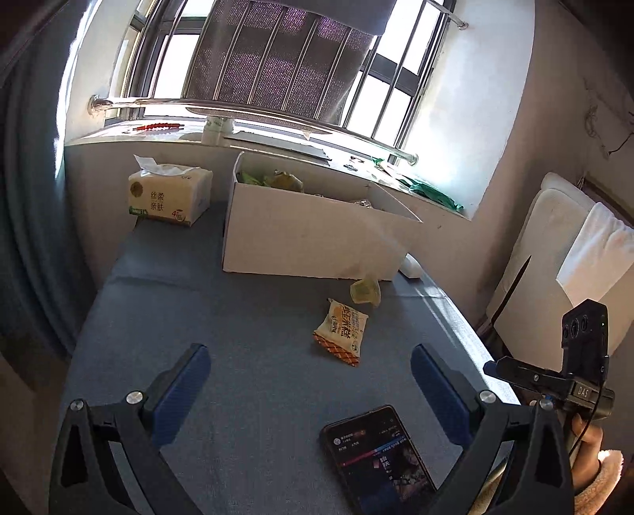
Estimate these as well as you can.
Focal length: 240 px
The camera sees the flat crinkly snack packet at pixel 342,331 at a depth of 26.0 centimetres.
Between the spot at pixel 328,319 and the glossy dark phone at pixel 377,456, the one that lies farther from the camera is the spot at pixel 328,319.
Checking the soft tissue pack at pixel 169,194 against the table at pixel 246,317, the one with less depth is the table.
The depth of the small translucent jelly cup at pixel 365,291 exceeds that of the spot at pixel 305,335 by 6.5 centimetres.
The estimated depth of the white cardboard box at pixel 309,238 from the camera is 30.7 centimetres.
